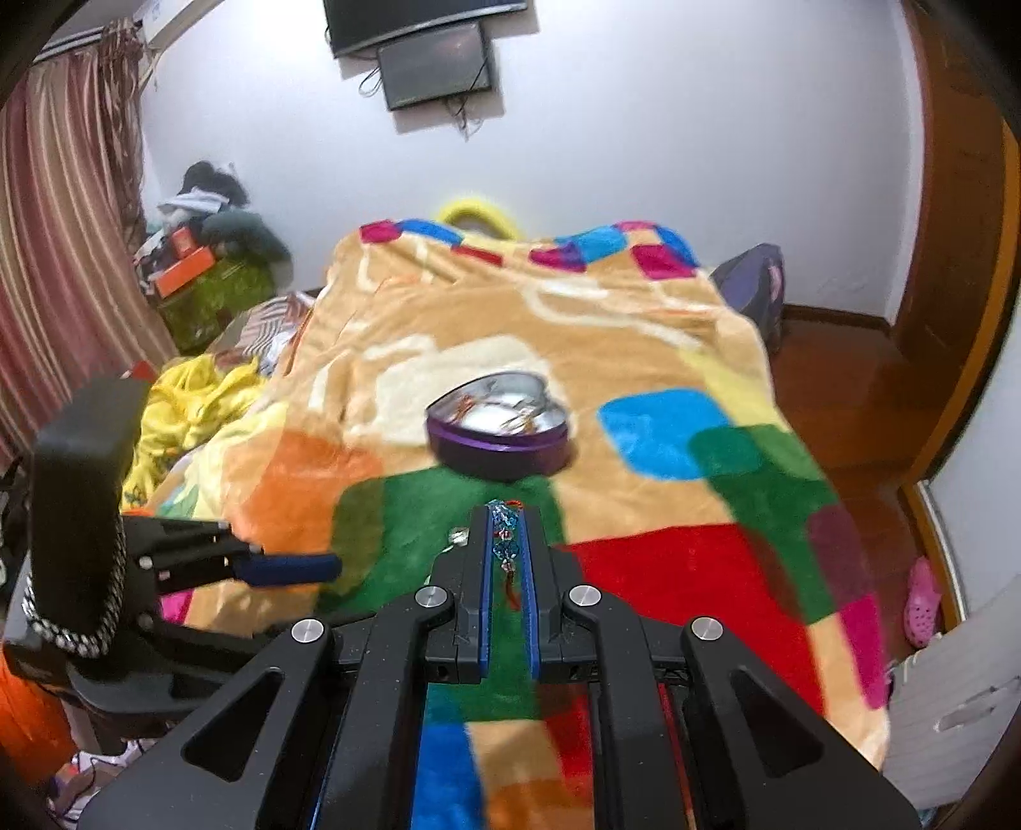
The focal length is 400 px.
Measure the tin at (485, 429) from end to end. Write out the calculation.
Actual size ≈ 9.8 cm
Edge pixels: (428, 439), (568, 417)
Size in the image = √((568 − 428)² + (439 − 417)²) = 142 px
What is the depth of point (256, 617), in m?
0.18
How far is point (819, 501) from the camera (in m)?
0.21
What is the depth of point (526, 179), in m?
1.26
